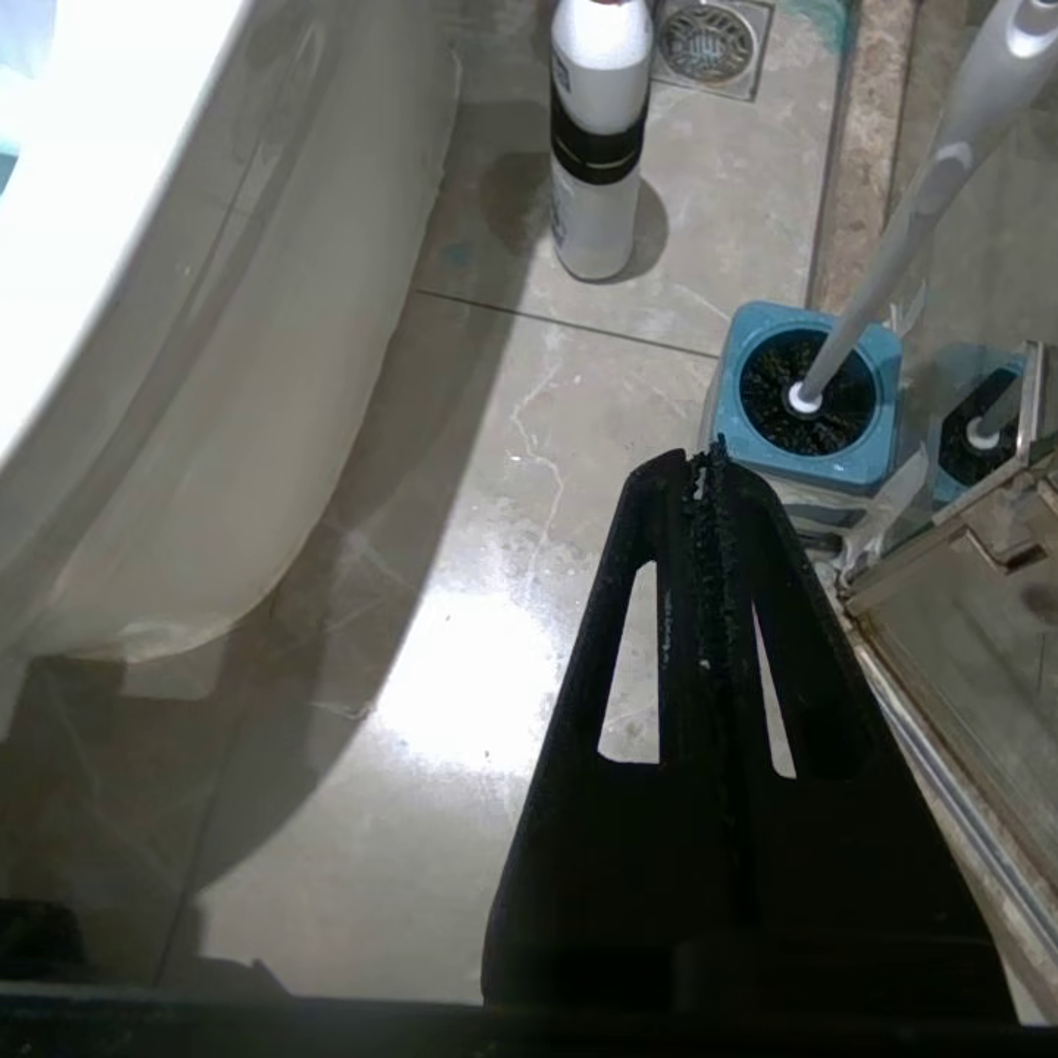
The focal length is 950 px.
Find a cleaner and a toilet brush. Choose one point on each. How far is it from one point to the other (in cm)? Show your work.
Cleaner: pixel (620, 63), depth ≈ 51.7 cm
Toilet brush: pixel (804, 416), depth ≈ 53.0 cm
Gap across the image ≈ 21.8 cm
Depth gap = 53.0 − 51.7 = 1.3 cm
Distance = √(gap across the image² + depth gap²) = √(21.8² + 1.3²) = 21.8 cm
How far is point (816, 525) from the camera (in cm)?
57.9
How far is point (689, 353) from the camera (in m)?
0.71
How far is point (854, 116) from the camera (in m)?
0.71
